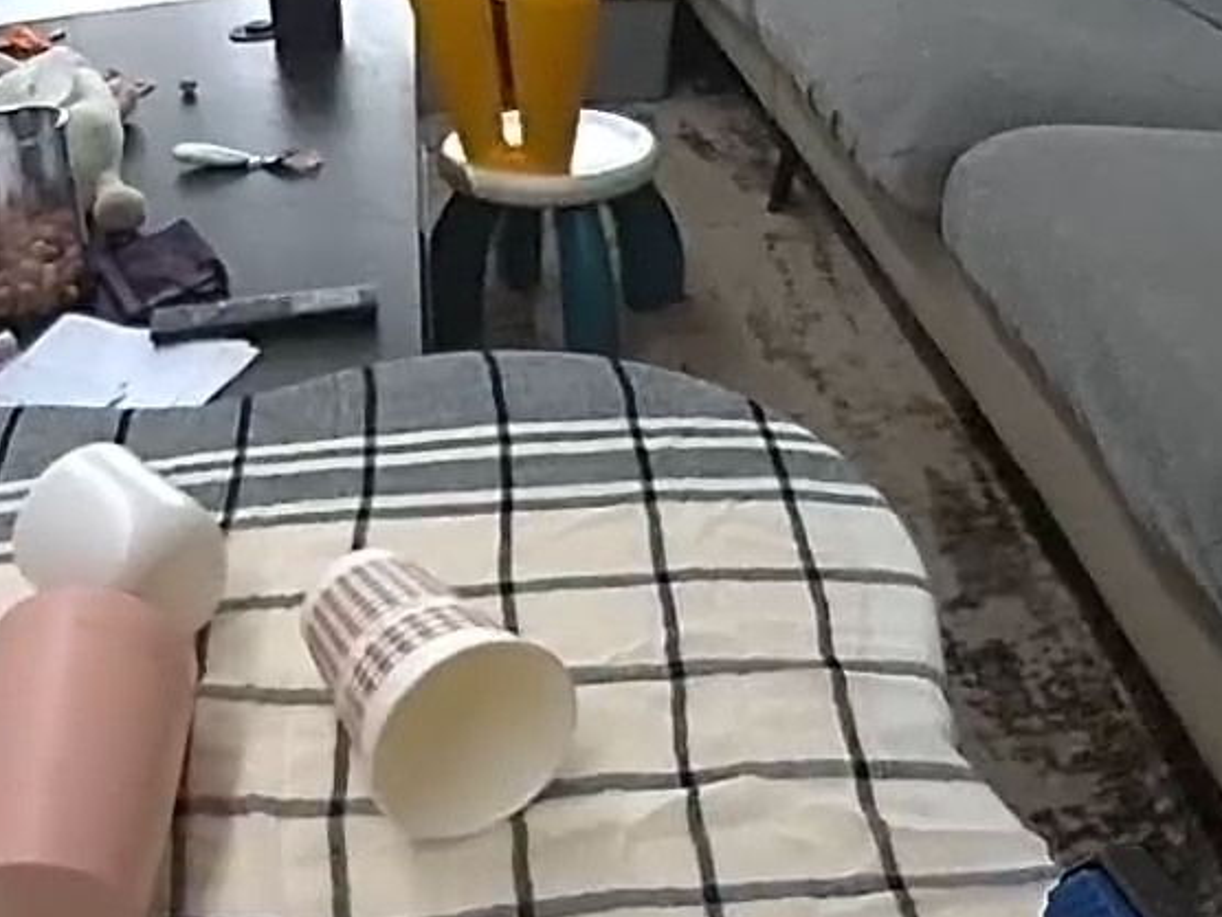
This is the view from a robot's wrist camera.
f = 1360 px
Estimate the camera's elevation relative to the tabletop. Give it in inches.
The camera is 13.6 inches above the tabletop.
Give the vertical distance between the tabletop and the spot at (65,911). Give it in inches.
Relative to the tabletop, the height of the spot at (65,911) is 1.1 inches.
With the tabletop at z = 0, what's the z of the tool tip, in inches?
The tool tip's height over the tabletop is 9.5 inches.
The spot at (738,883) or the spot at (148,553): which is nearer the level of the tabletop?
The one that's lower is the spot at (738,883).
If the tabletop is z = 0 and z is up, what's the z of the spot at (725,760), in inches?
Relative to the tabletop, the height of the spot at (725,760) is 0.0 inches.
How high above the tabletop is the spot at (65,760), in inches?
The spot at (65,760) is 2.2 inches above the tabletop.
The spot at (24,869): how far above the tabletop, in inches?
Relative to the tabletop, the height of the spot at (24,869) is 1.9 inches.
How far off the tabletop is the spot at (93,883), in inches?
The spot at (93,883) is 1.7 inches above the tabletop.
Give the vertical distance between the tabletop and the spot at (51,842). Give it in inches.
The spot at (51,842) is 2.0 inches above the tabletop.
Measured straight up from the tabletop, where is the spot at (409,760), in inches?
Measured up from the tabletop, the spot at (409,760) is at 1.5 inches.
